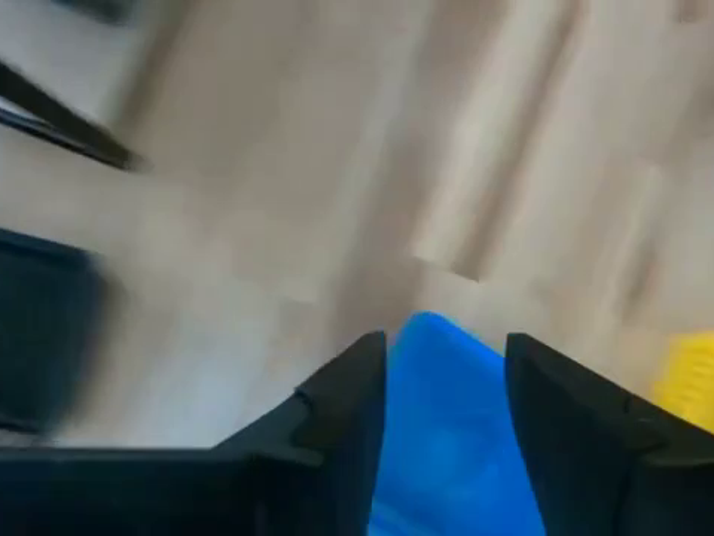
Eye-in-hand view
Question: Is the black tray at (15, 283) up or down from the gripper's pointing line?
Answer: down

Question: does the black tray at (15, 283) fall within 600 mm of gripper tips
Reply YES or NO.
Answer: YES

